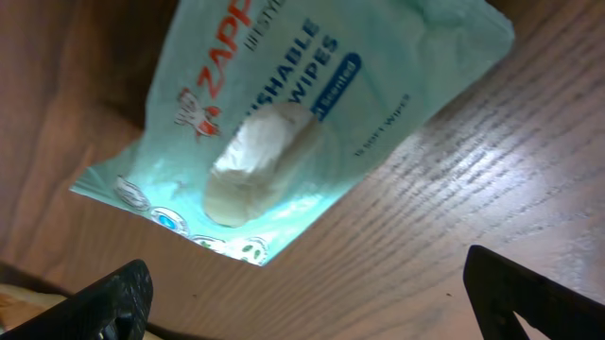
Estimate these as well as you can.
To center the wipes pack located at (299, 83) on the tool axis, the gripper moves 0.0 inches right and 2.3 inches up.
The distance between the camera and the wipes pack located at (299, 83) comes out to 2.9 inches.
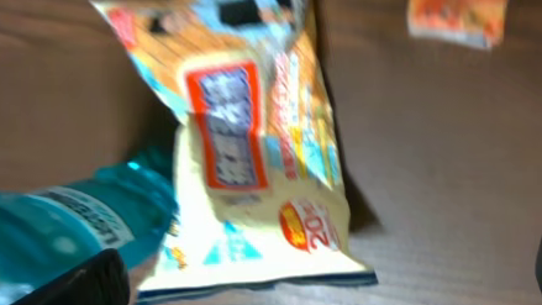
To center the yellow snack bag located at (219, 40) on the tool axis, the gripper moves 2.2 inches left and 1.0 inches up.
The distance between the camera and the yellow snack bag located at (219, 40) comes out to 8.4 inches.
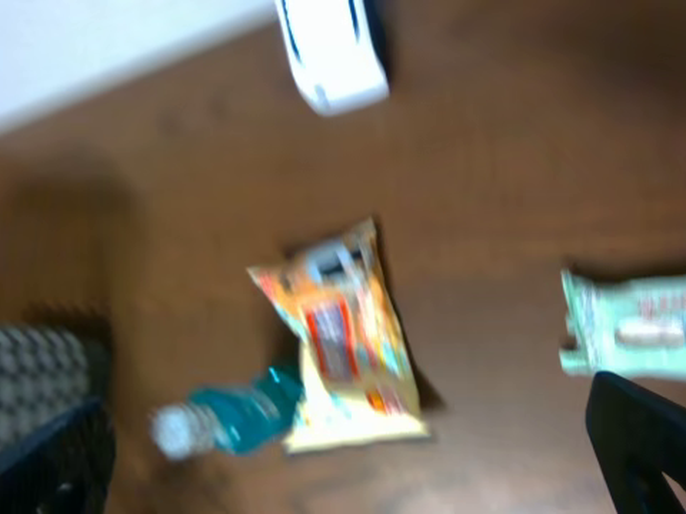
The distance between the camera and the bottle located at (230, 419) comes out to 14.7 inches.
